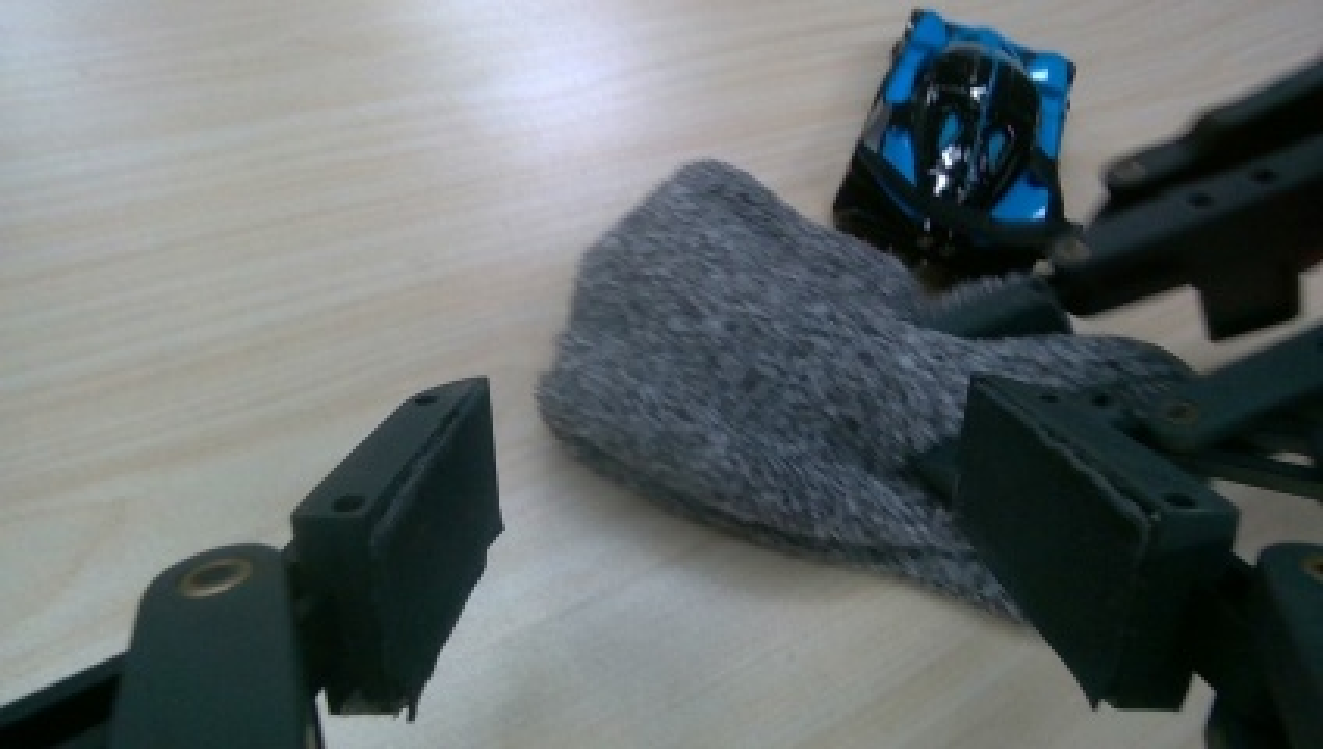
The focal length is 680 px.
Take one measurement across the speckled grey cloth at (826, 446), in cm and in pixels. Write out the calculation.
Physical span ≈ 7.7 cm
Endpoints: (784, 546), (903, 268)
Span in pixels = sqrt((903 - 784)^2 + (546 - 268)^2) = 302 px
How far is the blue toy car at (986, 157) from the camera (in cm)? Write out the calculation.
Physical span ≈ 6.2 cm
Endpoints: (869, 115), (1060, 185)
Span in pixels = sqrt((1060 - 869)^2 + (185 - 115)^2) = 203 px
Distance from the camera = focal length * physical span / span in pixels = 680 * 6.2 / 203 = 20.8 cm
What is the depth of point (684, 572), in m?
0.157
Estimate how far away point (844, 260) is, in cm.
17.1
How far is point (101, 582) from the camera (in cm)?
14.1
